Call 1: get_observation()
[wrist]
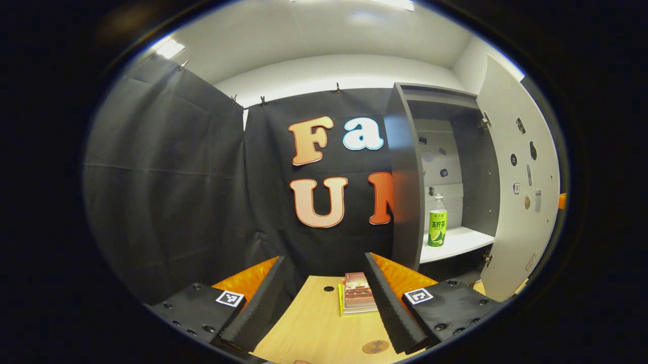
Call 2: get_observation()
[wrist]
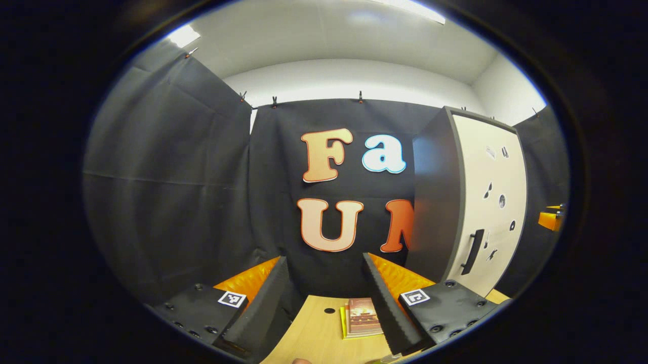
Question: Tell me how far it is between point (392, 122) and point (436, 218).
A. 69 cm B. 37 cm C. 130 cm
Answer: A

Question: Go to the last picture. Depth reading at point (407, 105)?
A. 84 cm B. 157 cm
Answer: A

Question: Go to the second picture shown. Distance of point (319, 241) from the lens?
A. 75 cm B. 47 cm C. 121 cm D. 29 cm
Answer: A

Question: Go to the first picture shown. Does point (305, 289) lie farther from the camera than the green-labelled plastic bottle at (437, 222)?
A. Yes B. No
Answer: A

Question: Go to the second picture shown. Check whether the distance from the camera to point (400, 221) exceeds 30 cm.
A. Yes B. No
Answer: A

